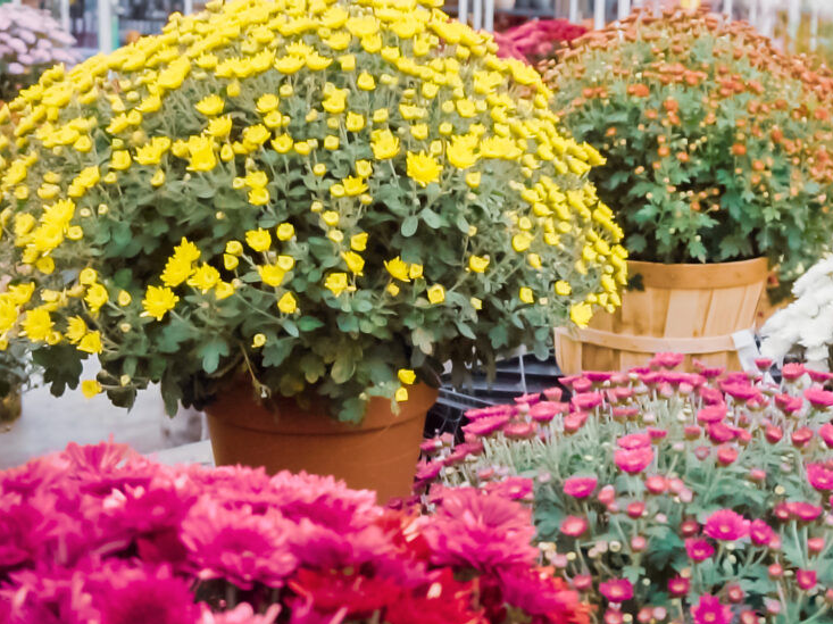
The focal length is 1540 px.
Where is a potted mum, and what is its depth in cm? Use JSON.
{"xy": [707, 174], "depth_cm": 174.5}
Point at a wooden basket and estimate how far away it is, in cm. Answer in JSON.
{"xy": [671, 318], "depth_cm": 175.5}
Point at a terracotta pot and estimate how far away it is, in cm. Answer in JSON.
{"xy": [322, 439], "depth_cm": 144.0}
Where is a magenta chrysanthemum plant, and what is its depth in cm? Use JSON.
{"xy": [781, 518], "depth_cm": 112.2}
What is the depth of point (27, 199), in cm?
141.5
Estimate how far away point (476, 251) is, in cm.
139.1
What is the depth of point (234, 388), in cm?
142.6
